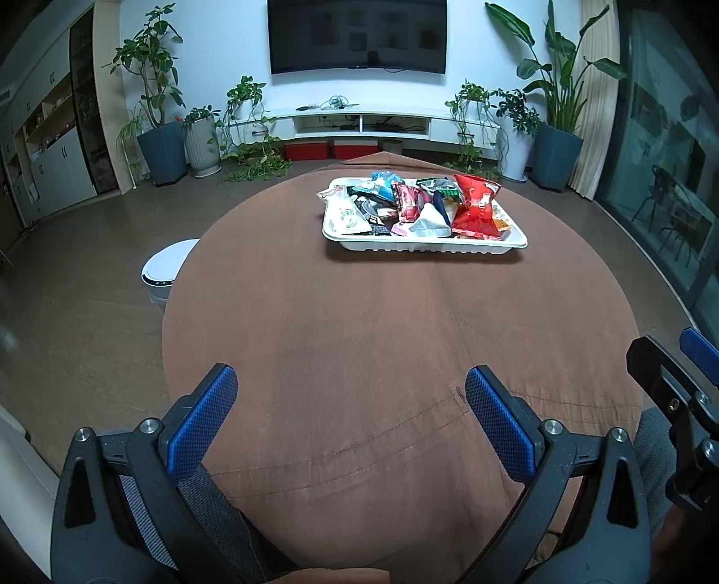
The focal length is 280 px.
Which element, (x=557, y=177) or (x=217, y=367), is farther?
(x=557, y=177)

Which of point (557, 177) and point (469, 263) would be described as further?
point (557, 177)

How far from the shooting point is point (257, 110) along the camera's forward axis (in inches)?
67.16

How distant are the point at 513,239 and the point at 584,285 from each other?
134 mm

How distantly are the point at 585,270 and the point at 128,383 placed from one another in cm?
123.3

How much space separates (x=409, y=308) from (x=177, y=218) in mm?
1703

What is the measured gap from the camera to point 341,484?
0.517ft

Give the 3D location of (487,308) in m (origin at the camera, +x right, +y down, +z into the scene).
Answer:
(0.147, 0.020, 0.271)

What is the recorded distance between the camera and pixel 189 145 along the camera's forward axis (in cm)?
170.8

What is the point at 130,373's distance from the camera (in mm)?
711

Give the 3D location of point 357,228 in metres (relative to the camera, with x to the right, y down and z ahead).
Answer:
(0.008, -0.073, 0.331)

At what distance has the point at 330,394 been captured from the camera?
209mm

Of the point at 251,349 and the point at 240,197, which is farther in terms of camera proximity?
the point at 240,197

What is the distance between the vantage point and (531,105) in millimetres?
1538

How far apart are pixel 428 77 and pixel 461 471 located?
2.331 m

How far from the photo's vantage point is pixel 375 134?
1.766 metres

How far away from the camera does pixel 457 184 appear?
0.374 metres

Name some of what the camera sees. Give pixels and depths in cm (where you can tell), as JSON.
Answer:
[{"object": "red bag", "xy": [476, 206], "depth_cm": 33.4}, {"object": "low white console", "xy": [382, 123], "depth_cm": 183.9}, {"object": "white round bin", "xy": [165, 270], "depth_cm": 58.2}, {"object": "brown cloth", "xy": [382, 341], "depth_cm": 24.6}, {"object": "TV", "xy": [357, 35]}, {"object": "white tray", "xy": [427, 244], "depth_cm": 32.6}]
